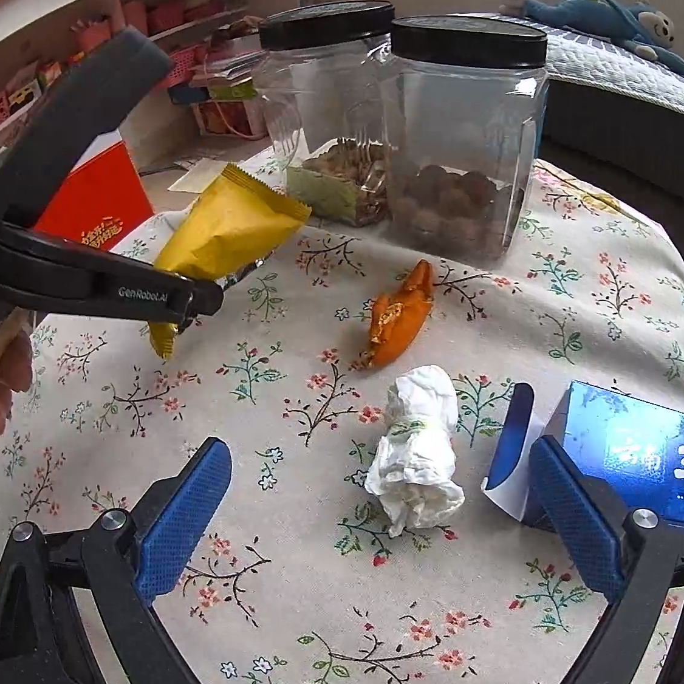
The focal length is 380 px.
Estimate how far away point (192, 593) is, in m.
0.13
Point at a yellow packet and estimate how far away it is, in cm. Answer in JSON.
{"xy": [239, 220], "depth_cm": 18.9}
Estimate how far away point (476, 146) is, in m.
0.18
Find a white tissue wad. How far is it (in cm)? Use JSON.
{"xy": [414, 463], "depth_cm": 13.9}
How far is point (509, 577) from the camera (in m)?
0.14
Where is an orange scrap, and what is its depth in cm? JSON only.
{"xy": [398, 318], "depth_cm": 19.9}
